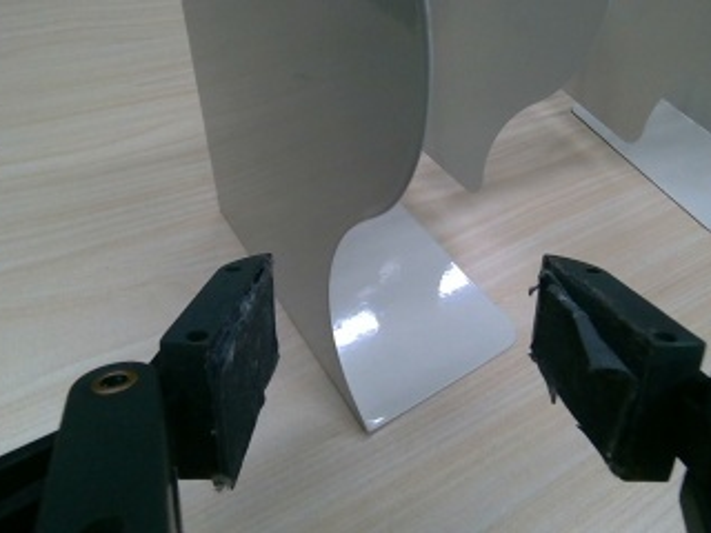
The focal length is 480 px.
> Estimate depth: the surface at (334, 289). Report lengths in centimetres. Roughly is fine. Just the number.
22
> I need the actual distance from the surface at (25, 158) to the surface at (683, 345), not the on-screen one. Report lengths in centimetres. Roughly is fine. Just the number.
31
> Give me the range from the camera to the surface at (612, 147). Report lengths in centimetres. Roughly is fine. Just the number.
32
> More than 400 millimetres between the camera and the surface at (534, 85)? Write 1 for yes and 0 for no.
0
